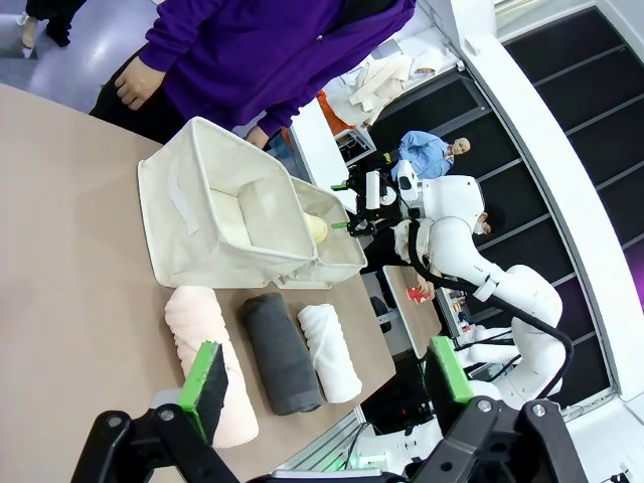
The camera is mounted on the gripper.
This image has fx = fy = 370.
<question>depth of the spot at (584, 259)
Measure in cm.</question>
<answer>Close to 334.8 centimeters.</answer>
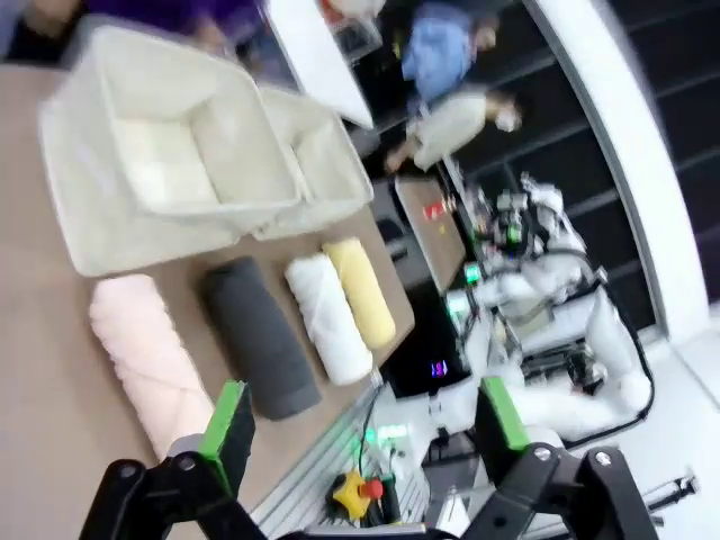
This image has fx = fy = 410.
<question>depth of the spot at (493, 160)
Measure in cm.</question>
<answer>Close to 391.4 centimeters.</answer>
